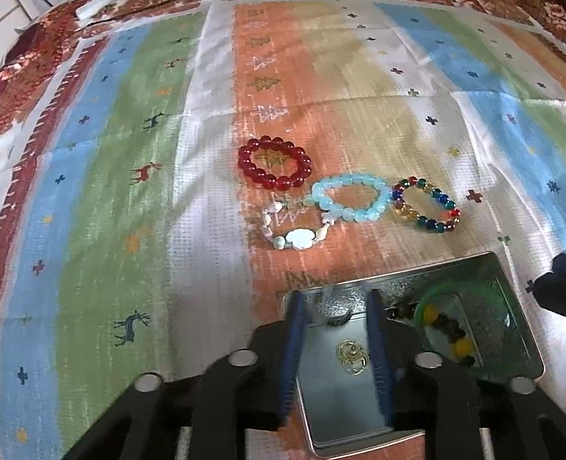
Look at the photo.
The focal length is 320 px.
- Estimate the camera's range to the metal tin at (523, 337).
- Close to 0.139 meters.
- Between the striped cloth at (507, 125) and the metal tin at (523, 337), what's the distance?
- I'd say 0.326 meters.
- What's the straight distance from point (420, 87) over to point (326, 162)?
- Roughly 0.201 meters.
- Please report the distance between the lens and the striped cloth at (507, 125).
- It's about 0.332 meters away.
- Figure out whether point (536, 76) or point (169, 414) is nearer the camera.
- It looks like point (169, 414) is nearer.
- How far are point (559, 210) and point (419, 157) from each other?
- Somewhere around 0.188 meters.
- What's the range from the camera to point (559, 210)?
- The camera is 0.260 meters from point (559, 210).
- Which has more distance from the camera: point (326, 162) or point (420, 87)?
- Farther: point (420, 87)
